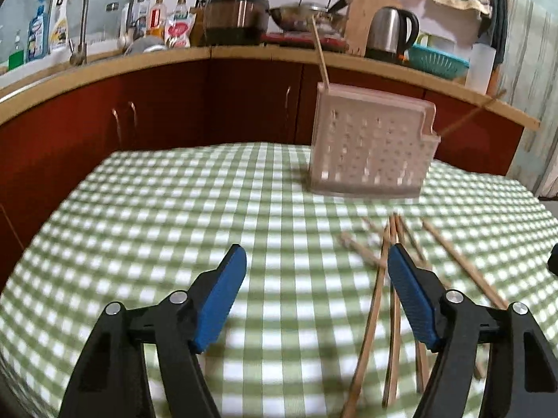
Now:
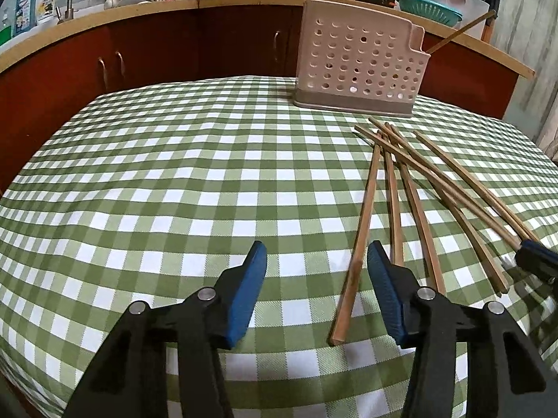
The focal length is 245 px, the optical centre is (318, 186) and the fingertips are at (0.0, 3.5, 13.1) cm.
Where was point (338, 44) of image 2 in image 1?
[351, 134]
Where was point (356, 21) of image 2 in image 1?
[370, 111]
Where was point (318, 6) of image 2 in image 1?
[332, 99]
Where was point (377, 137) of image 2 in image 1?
[386, 233]
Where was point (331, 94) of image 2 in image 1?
[344, 183]
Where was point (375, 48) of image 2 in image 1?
[388, 137]
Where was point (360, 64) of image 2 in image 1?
[372, 152]
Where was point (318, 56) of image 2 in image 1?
[333, 146]
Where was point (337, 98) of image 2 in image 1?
[349, 186]
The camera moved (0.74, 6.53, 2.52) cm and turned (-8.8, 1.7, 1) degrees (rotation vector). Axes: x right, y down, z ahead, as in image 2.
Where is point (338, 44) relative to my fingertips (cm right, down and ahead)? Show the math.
In image 1: (351, 134)
Lens distortion: too large to triangulate
Estimated depth: about 26.4 cm
Right of the camera: about 2.5 cm
Down from the camera: about -17.4 cm
Offset = (right, down, depth) - fingertips = (2.5, -17.4, 26.4) - (0.0, 3.5, 13.1) = (2.5, -20.9, 13.3) cm
Between the fingers? no
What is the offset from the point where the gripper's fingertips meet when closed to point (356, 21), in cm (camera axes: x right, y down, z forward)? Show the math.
In image 1: (370, 111)
Lens distortion: too large to triangulate
Estimated depth: about 24.3 cm
Right of the camera: about 4.7 cm
Down from the camera: about -19.9 cm
Offset = (right, down, depth) - fingertips = (4.7, -19.9, 24.3) - (0.0, 3.5, 13.1) = (4.7, -23.4, 11.2) cm
Between the fingers? no
